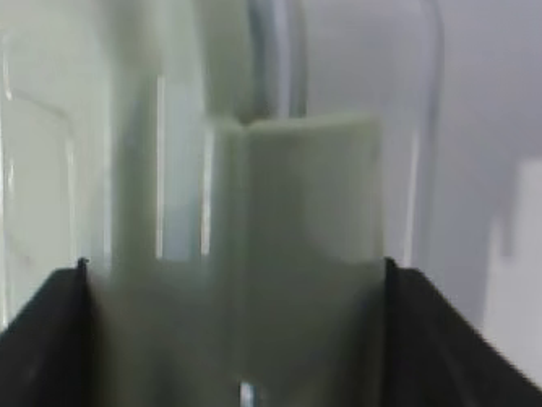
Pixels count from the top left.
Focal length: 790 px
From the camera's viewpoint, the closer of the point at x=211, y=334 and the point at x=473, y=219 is the point at x=211, y=334.
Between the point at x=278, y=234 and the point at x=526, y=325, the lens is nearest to the point at x=278, y=234.
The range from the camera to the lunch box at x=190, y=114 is 9.0 centimetres.
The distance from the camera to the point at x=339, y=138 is 9.2 centimetres.
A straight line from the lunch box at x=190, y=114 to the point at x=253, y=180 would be 1.1 centimetres long.
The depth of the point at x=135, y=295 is 9.8 centimetres.
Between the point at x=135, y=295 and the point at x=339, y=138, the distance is 3.2 centimetres.
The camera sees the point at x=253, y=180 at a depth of 8.8 centimetres.
